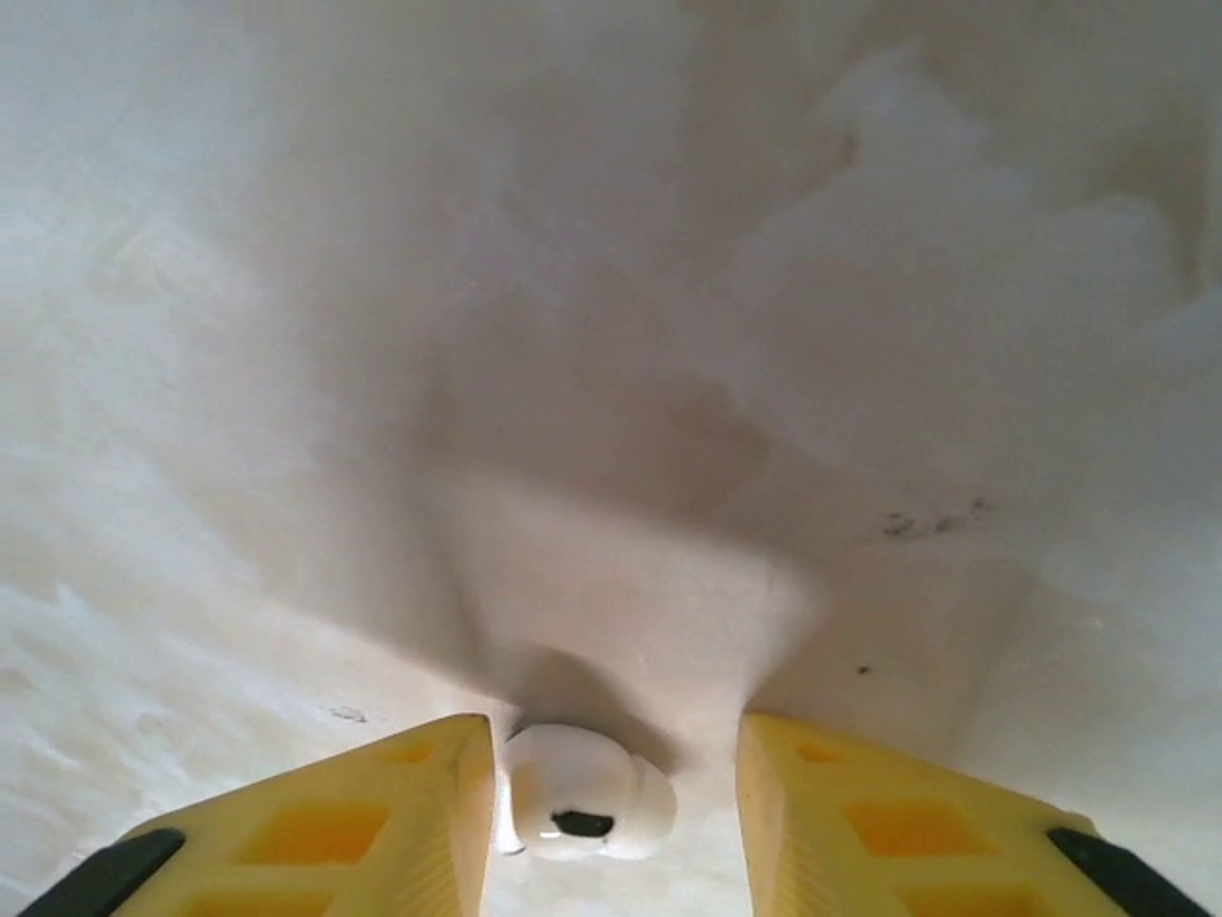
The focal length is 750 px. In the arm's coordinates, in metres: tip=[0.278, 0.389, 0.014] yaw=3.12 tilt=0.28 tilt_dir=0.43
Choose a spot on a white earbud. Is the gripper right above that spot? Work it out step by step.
White earbud: at (581, 793)
Going straight down, the gripper lands at: (616, 750)
Error right in the image ≈ -0.003 m
Error up in the image ≈ -0.003 m
Image right, in the arm's axes = (cos(yaw), sin(yaw)) = (cos(3.12), sin(3.12)) = (-1.000, 0.022)
Image up, in the arm's axes = (-sin(yaw), cos(yaw)) = (-0.022, -1.000)
Move = error right × image right + error up × image up = -0.003 × (-1.000, 0.022) + (-0.003) × (-0.022, -1.000) = (0.003, 0.003) m
New position = tip + move = (0.278, 0.389) + (0.003, 0.003) = (0.281, 0.392) m
Distance to move = √(0.003² + 0.003²) = 0.004 m
Lined up (within 0.02 m)? 0.004 < 0.02, so yes
